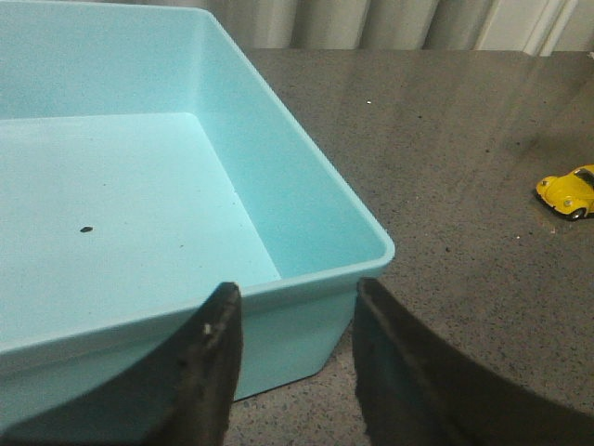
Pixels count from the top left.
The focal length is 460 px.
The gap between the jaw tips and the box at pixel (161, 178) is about 282 millimetres.
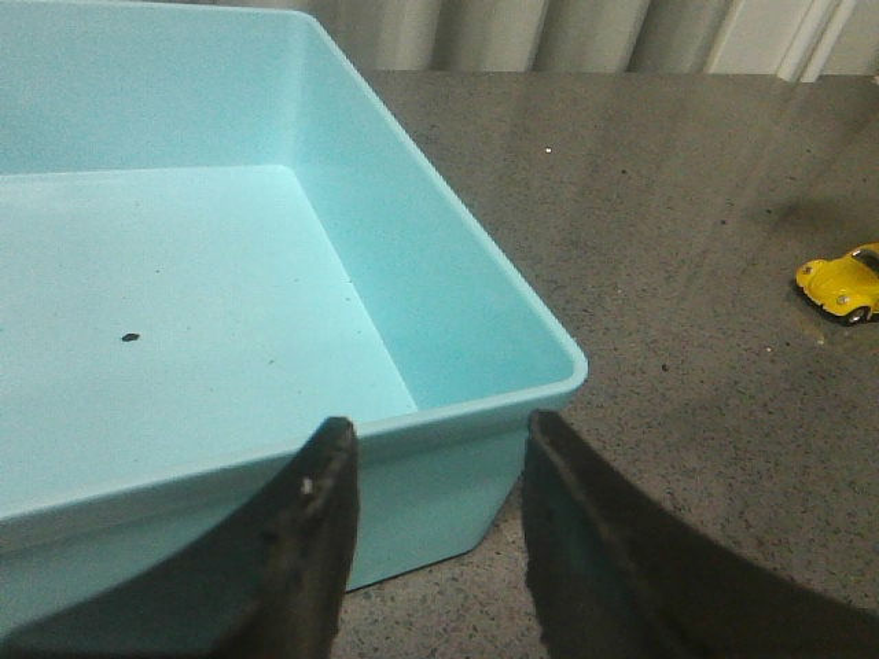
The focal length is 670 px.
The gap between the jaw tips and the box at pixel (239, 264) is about 280 millimetres.
